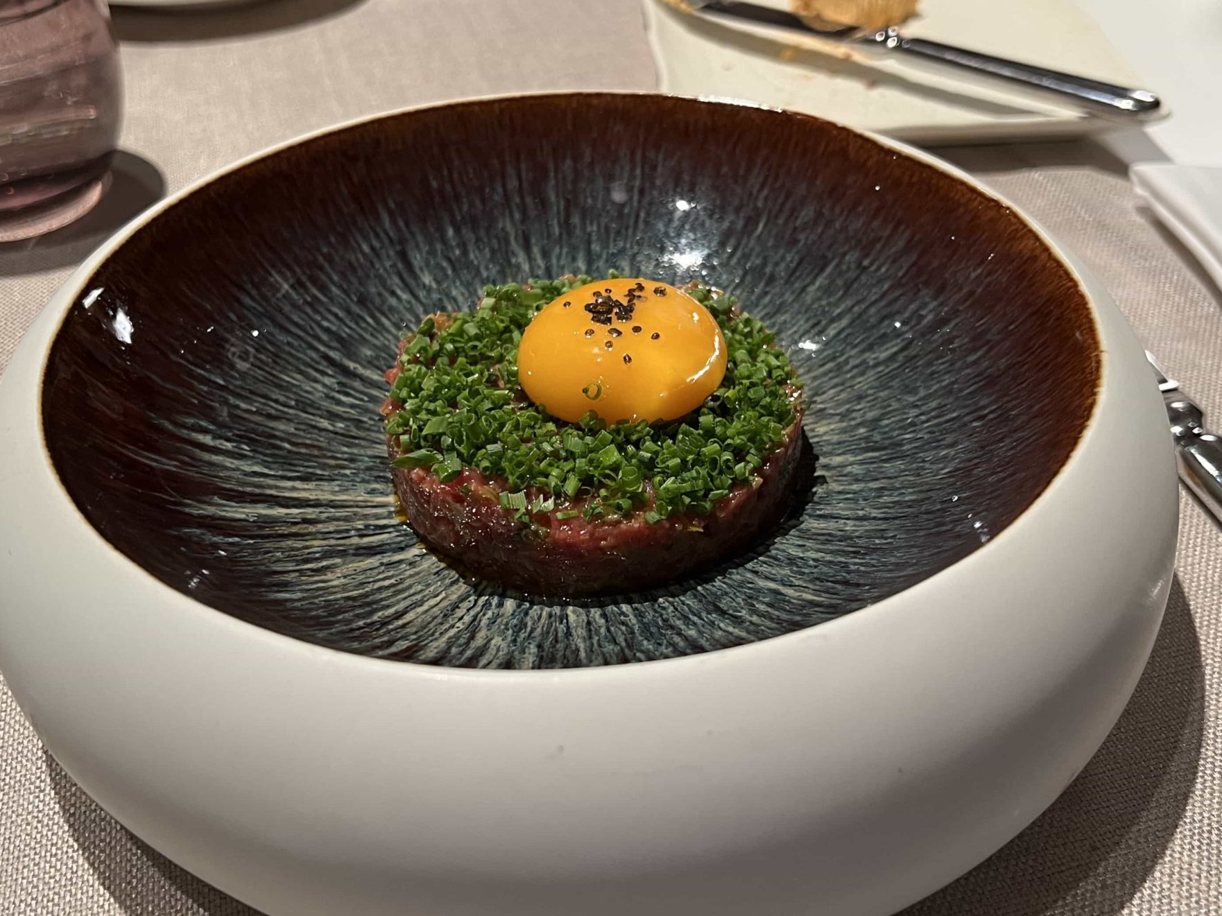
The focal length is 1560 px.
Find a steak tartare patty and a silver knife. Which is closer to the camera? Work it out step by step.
Steak tartare patty: at (585, 466), depth ≈ 32.7 cm
Silver knife: at (917, 46), depth ≈ 49.6 cm
Comparison: 32.7 < 49.6
Answer: steak tartare patty
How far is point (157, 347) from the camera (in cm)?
35.0
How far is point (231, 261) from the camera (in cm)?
37.2
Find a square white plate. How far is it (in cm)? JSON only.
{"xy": [892, 84], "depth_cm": 50.1}
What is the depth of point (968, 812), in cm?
25.4
